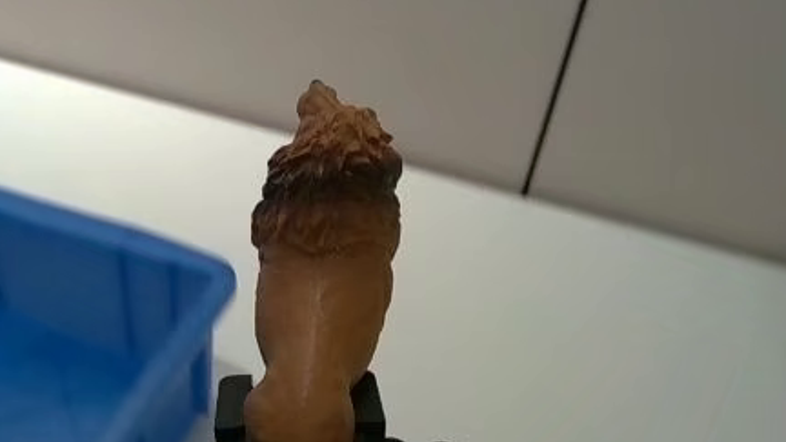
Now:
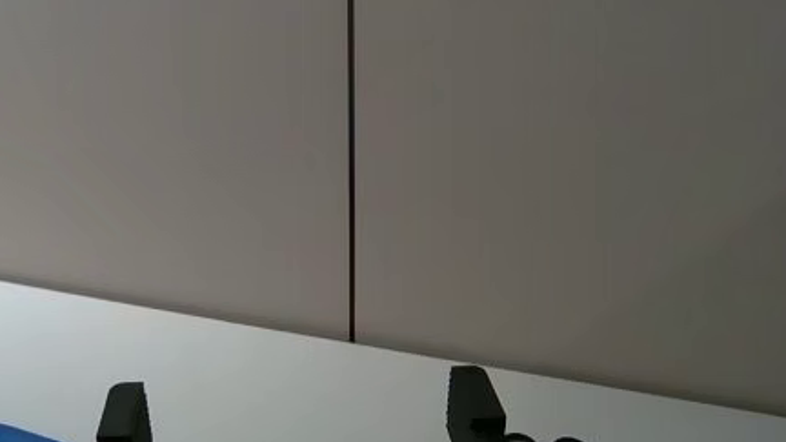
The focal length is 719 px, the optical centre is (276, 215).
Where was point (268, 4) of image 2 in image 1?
out of view
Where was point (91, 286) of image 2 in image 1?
[198, 102]
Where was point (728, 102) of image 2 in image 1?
out of view
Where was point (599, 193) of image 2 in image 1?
out of view
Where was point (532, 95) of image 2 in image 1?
out of view
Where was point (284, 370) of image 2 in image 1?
[454, 226]
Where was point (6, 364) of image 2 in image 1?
[97, 176]
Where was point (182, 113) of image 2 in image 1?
out of view
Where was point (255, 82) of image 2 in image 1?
out of view
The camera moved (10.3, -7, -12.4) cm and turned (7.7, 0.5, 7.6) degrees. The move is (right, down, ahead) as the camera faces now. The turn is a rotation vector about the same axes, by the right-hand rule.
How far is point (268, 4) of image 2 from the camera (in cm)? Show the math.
Same point in image 1: out of view, so can't triangulate
Depth ≈ 48.7 cm
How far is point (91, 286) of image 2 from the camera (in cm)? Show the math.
Same point in image 1: (198, 102)
Lens distortion: small
Without the rotation = (198, 102) rotated by (-7.7, -0.5, -7.6) degrees = (185, 211)
Parallax in x = 185 - 91 = 94 px
Pixels from centre = 185 - 276 = -91 px
Depth = (focal length * move right - pixels from centre * move ahead) / parallax = (719 * 10.3 - (-91) * (-12.4)) / 94 = (7405.7 - 1128.4) / 94 = 6277.3 / 94 = 66.8 cm
